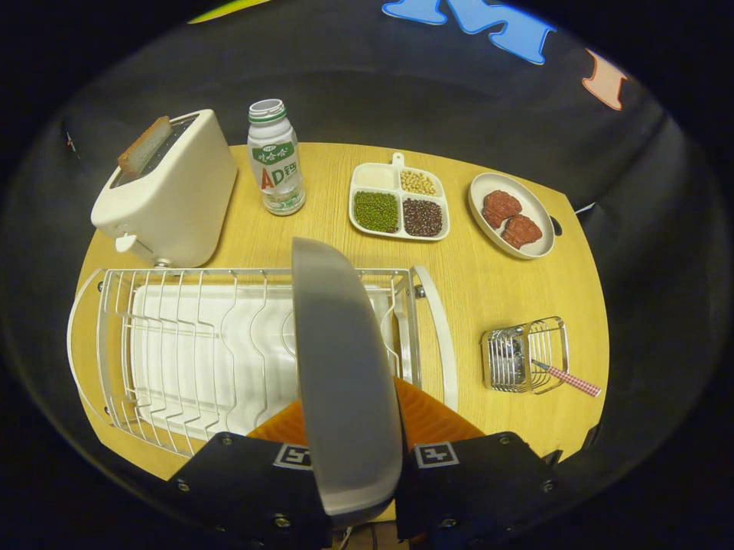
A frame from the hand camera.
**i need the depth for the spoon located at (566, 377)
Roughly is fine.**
about 20 cm

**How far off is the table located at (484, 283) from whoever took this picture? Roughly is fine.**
about 36 cm

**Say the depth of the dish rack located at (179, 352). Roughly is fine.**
about 24 cm

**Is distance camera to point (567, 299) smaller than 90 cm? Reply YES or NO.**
YES

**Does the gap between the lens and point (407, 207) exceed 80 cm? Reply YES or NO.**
NO

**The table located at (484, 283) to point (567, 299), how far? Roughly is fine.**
about 21 cm

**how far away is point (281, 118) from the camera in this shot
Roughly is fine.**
about 19 cm

